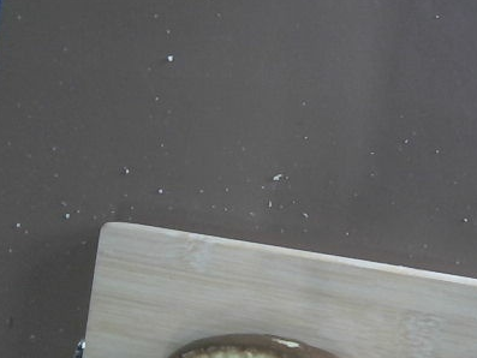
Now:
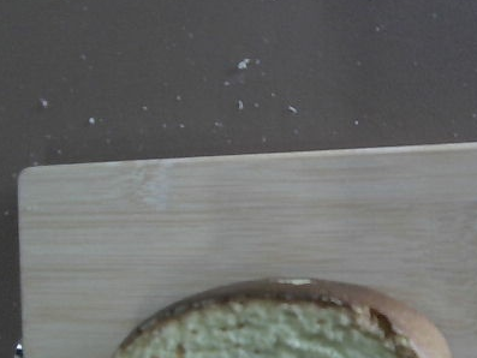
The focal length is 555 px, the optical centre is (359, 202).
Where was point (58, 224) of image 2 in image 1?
[127, 264]
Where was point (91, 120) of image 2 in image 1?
[160, 191]
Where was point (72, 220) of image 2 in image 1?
[138, 264]
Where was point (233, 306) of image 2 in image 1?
[247, 354]
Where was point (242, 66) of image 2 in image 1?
[276, 178]
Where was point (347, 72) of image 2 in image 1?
[345, 199]
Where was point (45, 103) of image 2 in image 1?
[127, 171]
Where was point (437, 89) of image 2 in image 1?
[402, 224]
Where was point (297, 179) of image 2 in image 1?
[299, 270]
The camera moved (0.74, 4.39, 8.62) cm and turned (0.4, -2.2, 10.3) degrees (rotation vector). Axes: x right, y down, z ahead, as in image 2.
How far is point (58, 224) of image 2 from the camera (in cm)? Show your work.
Match in image 1: (127, 264)
Lens distortion: small
Without the rotation = (127, 264) rotated by (-0.4, 2.2, -10.3) degrees = (166, 305)
Parallax in x = 166 − 58 = 108 px
Pixels from centre = 166 − 359 = -193 px
Depth = (focal length × move right − pixels from centre × move ahead) / parallax = (555 × 0.74 − (-193) × 8.62) / 108 = (410.7 − (-1663.66)) / 108 = 2074.36 / 108 = 19.2 cm
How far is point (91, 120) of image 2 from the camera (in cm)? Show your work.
Match in image 1: (160, 191)
Lens distortion: small
Without the rotation = (160, 191) rotated by (-0.4, 2.2, -10.3) degrees = (185, 228)
Parallax in y = 228 − 120 = 108 px
Pixels from centre = 228 − 202 = 26 px
Depth = (focal length × move down − pixels from centre × move ahead) / parallax = (555 × 4.39 − 26 × 8.62) / 108 = (2436.45 − 224.12) / 108 = 2212.33 / 108 = 20.5 cm
